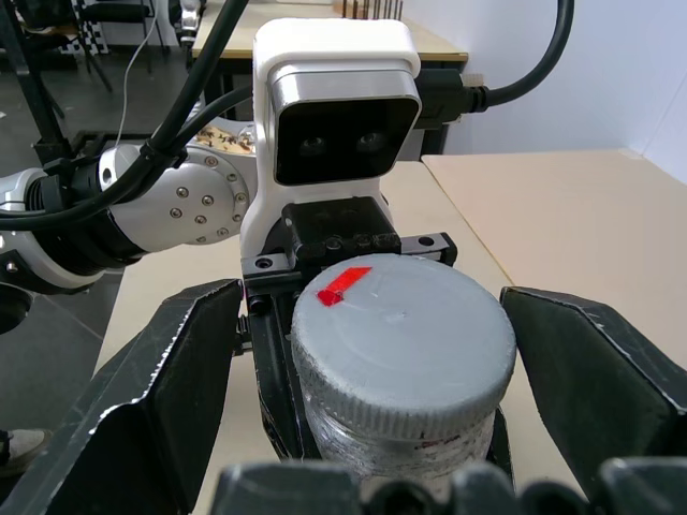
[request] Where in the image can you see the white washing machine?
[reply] can't see any white washing machine
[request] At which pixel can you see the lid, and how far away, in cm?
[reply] [402, 326], 8.5 centimeters
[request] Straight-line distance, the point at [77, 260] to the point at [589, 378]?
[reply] ~22.8 centimeters
